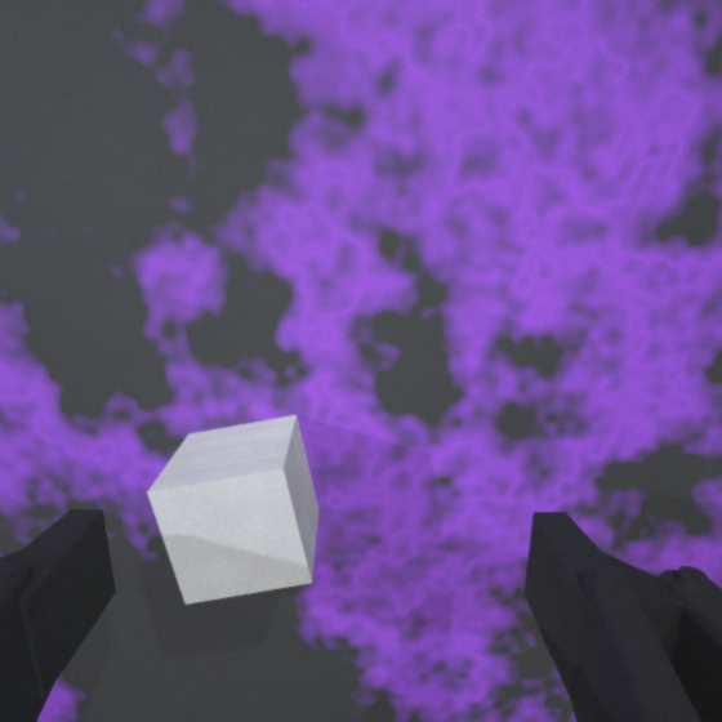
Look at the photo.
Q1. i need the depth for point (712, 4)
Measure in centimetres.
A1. roughly 11.3 centimetres

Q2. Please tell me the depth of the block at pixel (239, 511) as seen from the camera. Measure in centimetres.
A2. roughly 11.2 centimetres

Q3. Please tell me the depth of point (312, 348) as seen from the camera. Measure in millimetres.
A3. roughly 133 millimetres

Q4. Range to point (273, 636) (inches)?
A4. roughly 6.3 inches

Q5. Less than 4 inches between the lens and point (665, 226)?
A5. no

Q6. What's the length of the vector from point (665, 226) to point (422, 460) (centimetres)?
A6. roughly 8.6 centimetres

